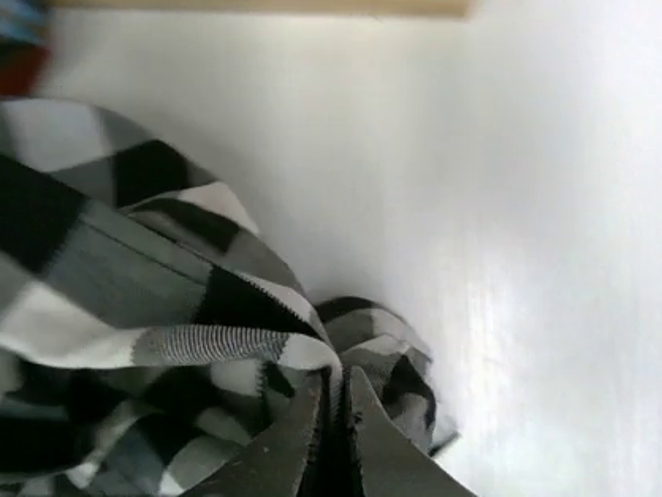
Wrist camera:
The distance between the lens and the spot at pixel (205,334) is 0.146 m.
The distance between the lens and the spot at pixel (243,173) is 0.367 m.
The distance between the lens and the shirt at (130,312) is 0.154 m.
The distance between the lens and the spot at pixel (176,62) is 0.370 m.
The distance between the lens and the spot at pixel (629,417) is 0.355 m.
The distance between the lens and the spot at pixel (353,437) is 0.102 m.
